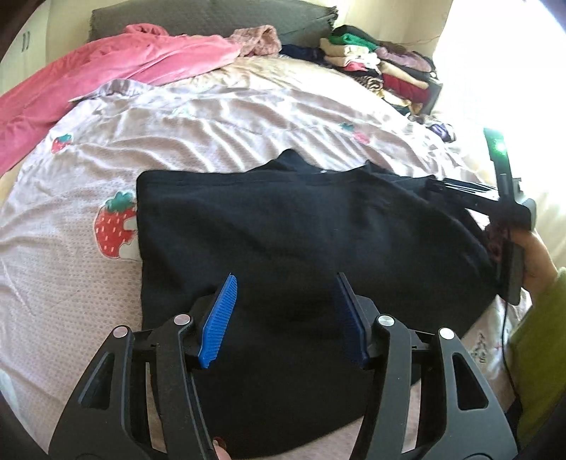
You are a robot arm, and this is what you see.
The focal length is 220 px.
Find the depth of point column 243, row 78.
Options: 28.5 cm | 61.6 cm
61.6 cm
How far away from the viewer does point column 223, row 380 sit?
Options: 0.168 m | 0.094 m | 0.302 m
0.094 m
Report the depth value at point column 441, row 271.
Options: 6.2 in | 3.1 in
6.2 in
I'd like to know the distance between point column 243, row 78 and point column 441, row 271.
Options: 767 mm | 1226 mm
767 mm
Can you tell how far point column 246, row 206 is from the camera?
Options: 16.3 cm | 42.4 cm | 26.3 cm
16.3 cm
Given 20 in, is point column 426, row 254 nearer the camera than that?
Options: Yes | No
Yes
